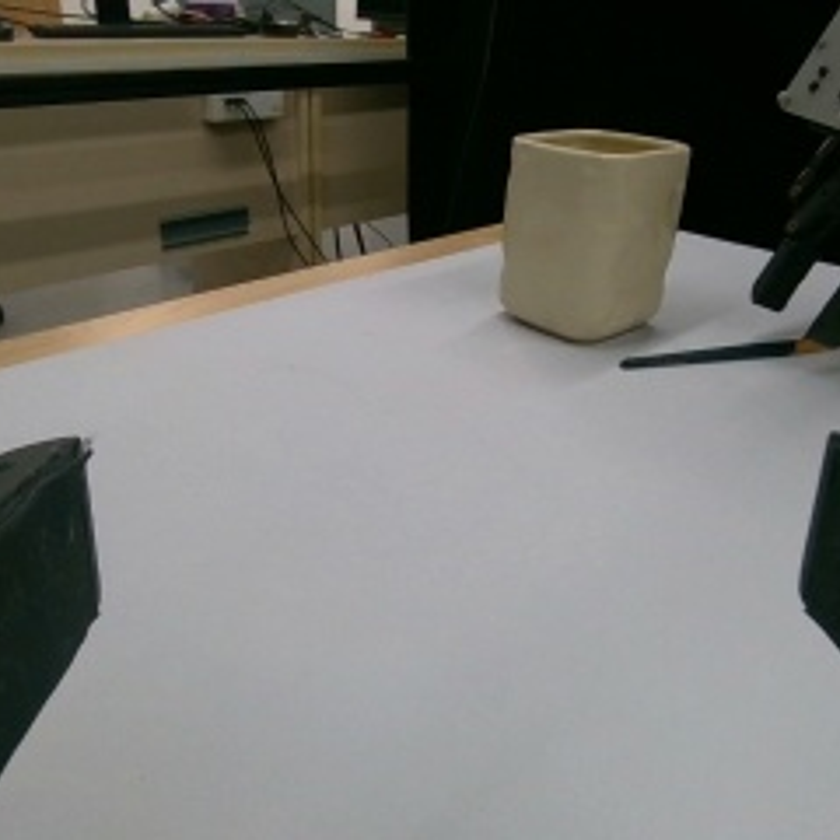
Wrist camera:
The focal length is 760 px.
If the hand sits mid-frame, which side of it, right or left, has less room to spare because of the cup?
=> right
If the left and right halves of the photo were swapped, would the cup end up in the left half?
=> yes
